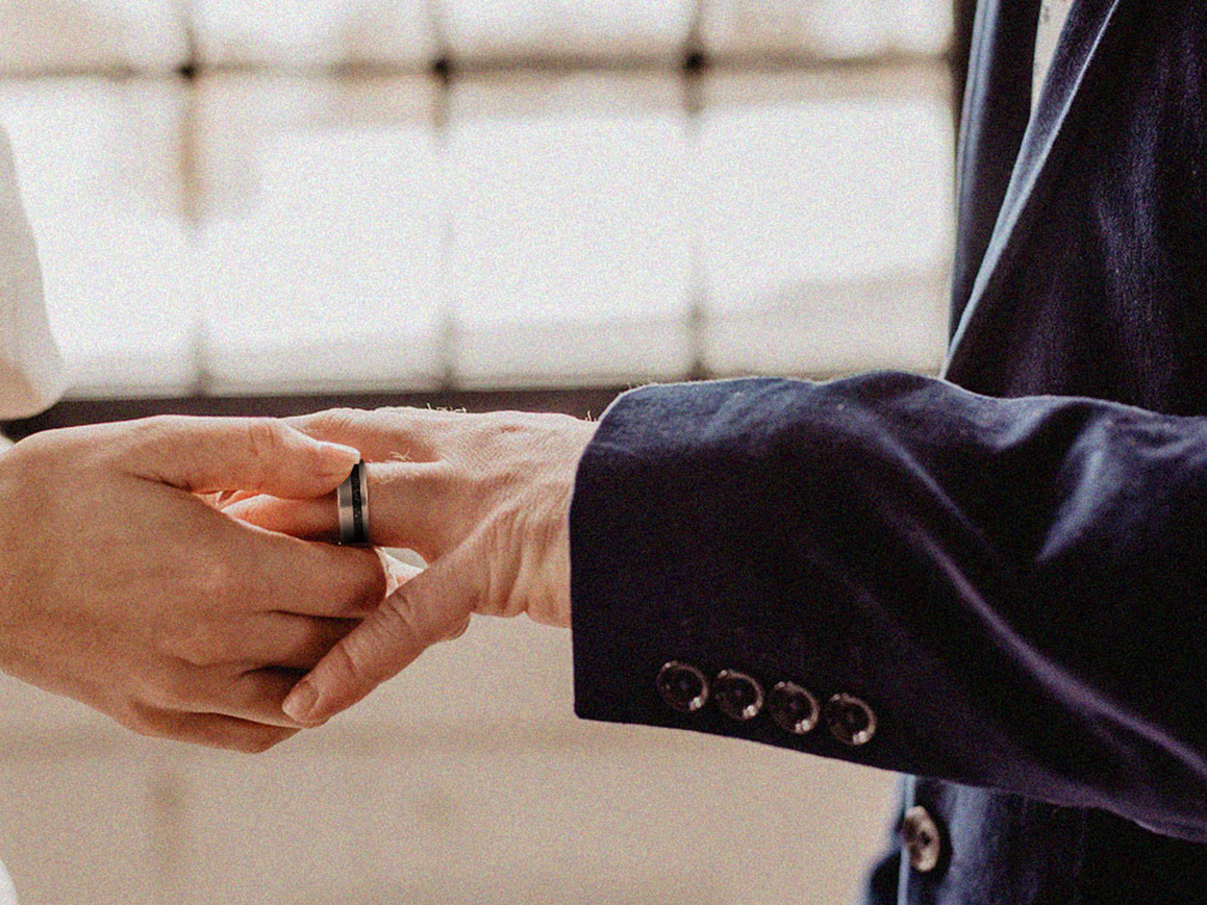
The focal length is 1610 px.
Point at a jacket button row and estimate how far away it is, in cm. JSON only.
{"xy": [774, 701], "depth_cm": 44.4}
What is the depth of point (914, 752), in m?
0.435
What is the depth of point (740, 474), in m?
0.442
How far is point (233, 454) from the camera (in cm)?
51.9
